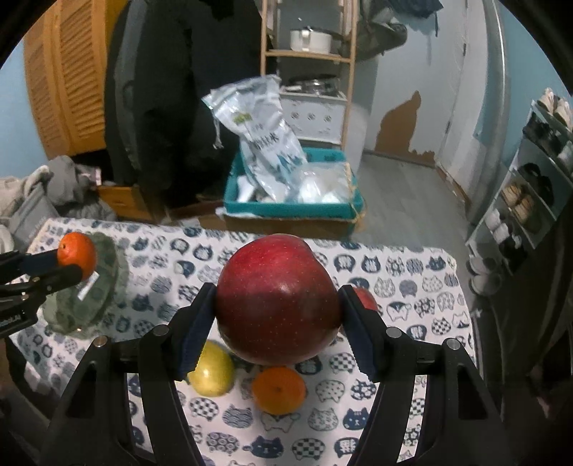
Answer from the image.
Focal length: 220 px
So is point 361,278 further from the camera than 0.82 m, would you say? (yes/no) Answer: No
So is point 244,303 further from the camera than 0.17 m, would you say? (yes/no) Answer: No
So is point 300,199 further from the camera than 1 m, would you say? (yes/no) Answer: No
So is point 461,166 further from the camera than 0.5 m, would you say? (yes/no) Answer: Yes
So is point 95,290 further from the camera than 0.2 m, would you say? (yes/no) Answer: Yes
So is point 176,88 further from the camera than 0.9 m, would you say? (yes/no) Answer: No
